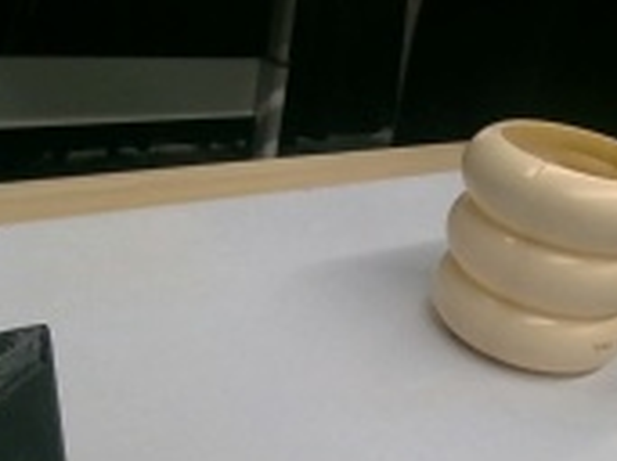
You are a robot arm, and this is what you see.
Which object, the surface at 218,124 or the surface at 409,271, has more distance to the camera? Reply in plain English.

I think the surface at 218,124.

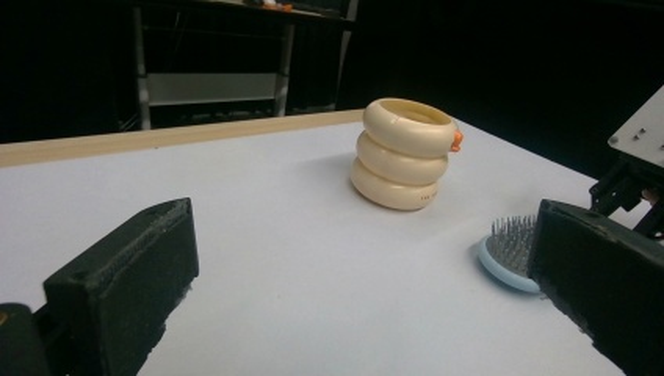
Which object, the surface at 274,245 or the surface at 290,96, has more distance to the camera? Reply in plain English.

I think the surface at 290,96.

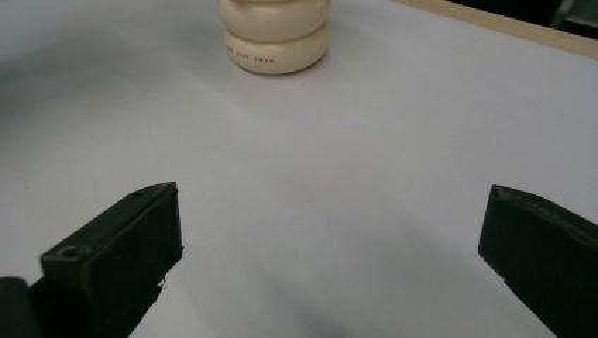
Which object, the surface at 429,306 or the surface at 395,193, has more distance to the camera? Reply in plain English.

I think the surface at 395,193.

